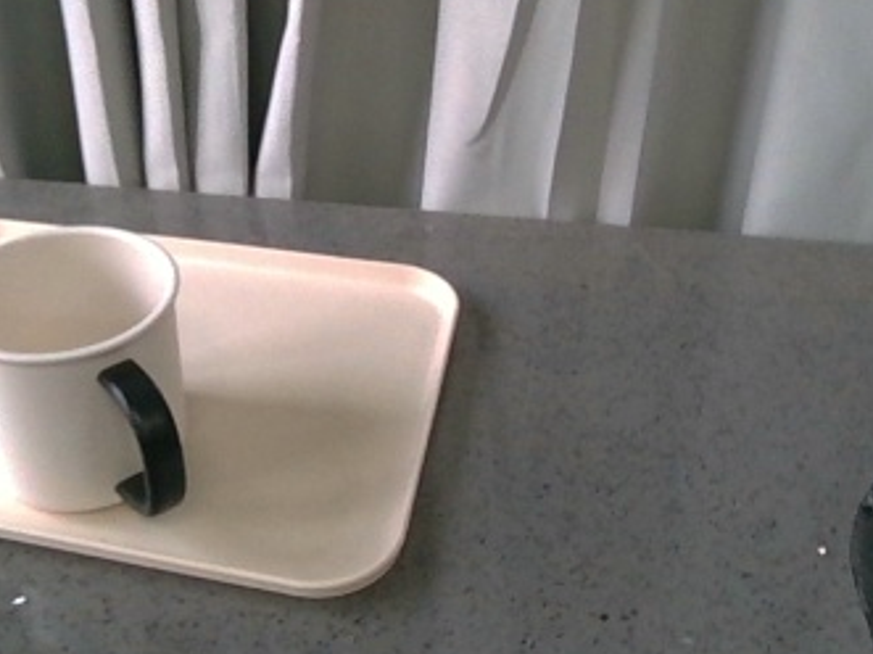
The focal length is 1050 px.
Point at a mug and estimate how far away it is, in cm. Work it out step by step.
Pixel: (59, 328)
Endpoints: (60, 228), (60, 510)
Apparent size = 510 − 228 = 282 px
True size ≈ 11.8 cm
Distance = focal length × true size / apparent size = 1050 × 11.8 / 282 = 43.9 cm
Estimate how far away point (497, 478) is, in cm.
44.5
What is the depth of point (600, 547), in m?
0.41
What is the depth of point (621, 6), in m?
0.55
